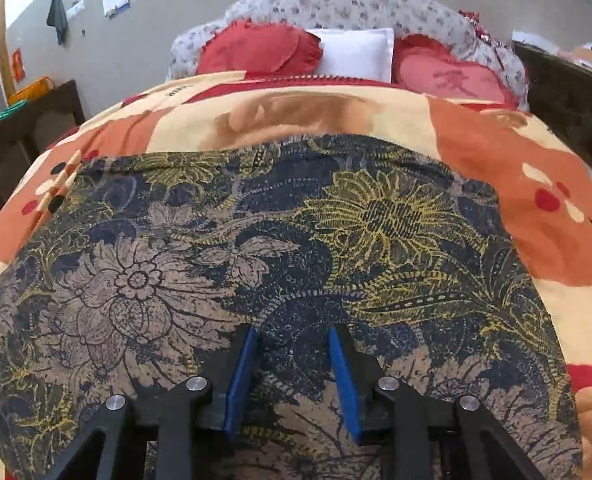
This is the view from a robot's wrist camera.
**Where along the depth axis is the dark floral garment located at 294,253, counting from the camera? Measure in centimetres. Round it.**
Approx. 15 centimetres

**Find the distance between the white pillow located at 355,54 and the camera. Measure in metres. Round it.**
Approx. 0.63 metres

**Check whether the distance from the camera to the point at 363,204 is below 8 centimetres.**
No

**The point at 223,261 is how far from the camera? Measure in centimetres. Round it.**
Approx. 15 centimetres

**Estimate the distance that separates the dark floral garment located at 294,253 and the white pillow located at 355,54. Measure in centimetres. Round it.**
Approx. 74 centimetres

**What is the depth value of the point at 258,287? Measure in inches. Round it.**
Approx. 6 inches

